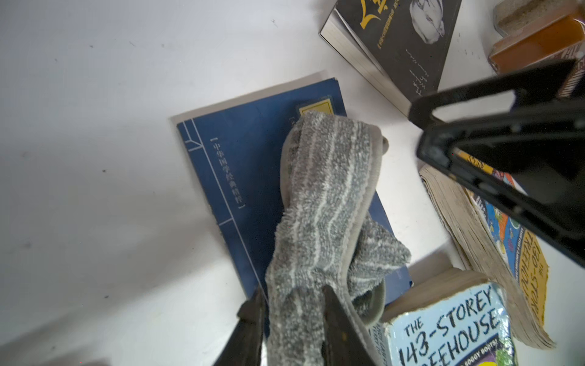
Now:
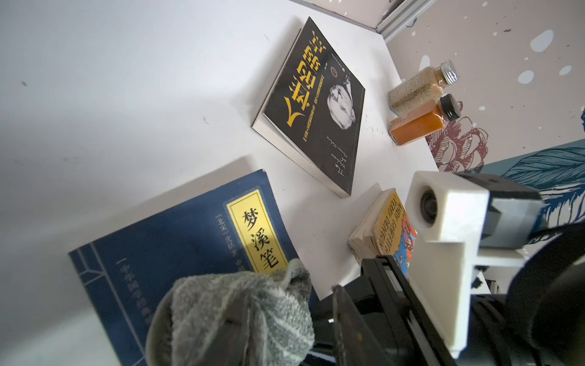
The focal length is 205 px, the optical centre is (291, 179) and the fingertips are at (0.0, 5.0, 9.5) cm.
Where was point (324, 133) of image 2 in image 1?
[403, 44]
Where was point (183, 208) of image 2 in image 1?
[261, 105]
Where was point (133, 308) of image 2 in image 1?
[223, 179]
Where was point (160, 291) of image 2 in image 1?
[243, 171]
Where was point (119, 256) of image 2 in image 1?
[212, 135]
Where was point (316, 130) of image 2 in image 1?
[393, 39]
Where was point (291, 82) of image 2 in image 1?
out of view
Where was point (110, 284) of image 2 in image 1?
[206, 155]
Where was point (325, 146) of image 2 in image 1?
[402, 59]
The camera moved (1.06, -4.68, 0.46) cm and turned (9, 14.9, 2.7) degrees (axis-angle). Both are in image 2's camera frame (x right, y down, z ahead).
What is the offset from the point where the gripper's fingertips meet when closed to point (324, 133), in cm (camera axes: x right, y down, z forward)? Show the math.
Match in image 1: (403, 44)
Lens distortion: small, but non-square pixels can throw off triangulation
Depth ≈ 25.8 cm
Right of the camera ≈ 4.2 cm
Down from the camera ≈ -5.5 cm
From the fingertips = (right, down, depth) - fingertips = (4.2, -5.5, 25.8) - (0.0, 5.0, 9.5) = (4.2, -10.5, 16.3) cm
Is that point where the fingertips would close? no
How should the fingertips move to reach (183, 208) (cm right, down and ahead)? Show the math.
Match in image 1: (261, 105)
Lens distortion: small, but non-square pixels can throw off triangulation
Depth ≈ 14.5 cm
Right of the camera ≈ -7.7 cm
Down from the camera ≈ 1.9 cm
From the fingertips = (right, down, depth) - fingertips = (-7.7, 1.9, 14.5) - (0.0, 5.0, 9.5) = (-7.7, -3.1, 5.0) cm
Is that point where the fingertips would close? no
